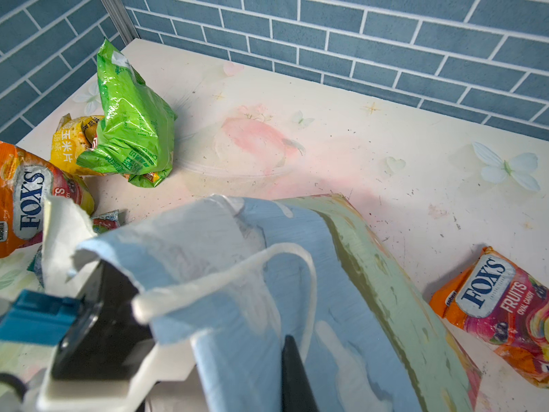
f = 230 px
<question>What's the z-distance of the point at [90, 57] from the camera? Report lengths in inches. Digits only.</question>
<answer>24.0</answer>
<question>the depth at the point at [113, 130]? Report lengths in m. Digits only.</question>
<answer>0.349</answer>
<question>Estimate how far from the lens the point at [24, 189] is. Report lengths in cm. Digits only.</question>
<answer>30.6</answer>
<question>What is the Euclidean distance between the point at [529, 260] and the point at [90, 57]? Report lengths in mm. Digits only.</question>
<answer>989</answer>
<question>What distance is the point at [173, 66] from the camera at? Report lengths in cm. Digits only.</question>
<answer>58.9</answer>
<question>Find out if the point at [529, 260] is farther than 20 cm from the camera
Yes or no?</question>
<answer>yes</answer>
